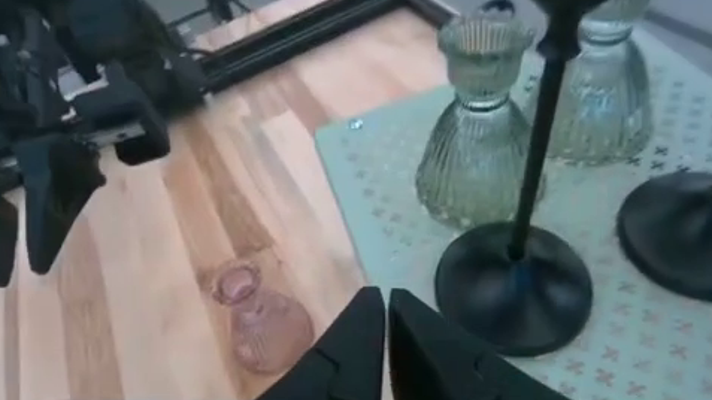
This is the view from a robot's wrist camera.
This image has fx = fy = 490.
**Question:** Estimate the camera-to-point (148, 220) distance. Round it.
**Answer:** 53cm

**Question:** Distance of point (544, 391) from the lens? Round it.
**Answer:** 6cm

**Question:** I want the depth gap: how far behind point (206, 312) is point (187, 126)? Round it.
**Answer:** 20cm

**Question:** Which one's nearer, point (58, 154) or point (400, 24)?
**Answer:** point (58, 154)

